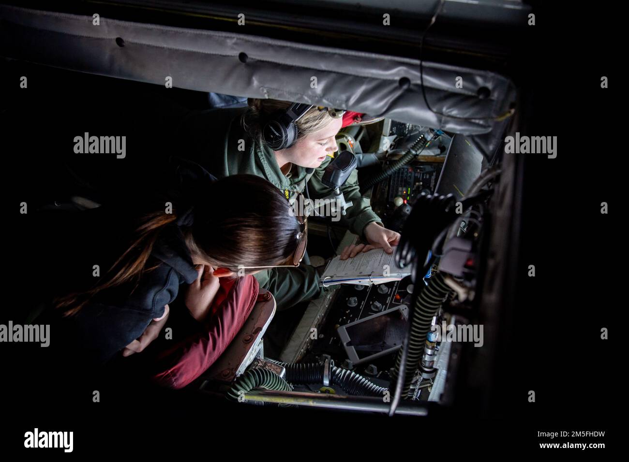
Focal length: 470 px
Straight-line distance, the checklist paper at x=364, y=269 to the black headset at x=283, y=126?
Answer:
44 cm
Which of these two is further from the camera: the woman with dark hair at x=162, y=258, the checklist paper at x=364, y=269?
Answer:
The checklist paper
